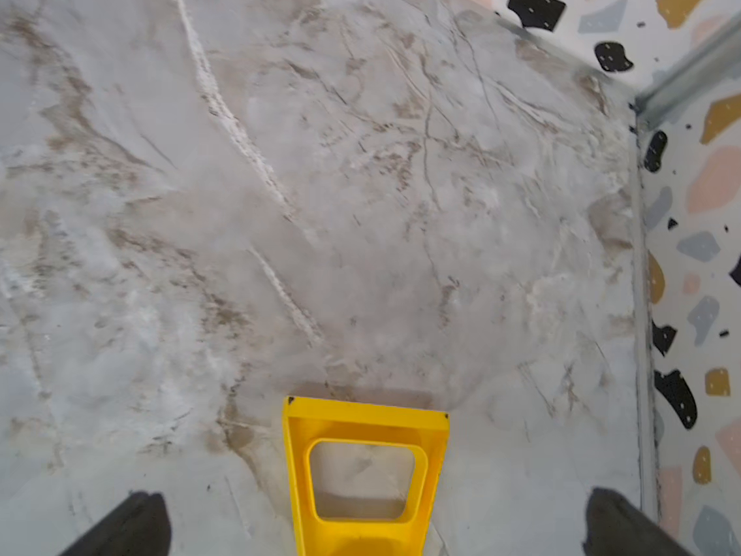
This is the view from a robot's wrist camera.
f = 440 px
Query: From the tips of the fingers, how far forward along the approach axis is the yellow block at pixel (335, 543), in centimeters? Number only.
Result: 7.6
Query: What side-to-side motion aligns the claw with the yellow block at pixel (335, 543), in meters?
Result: 0.022 to the left
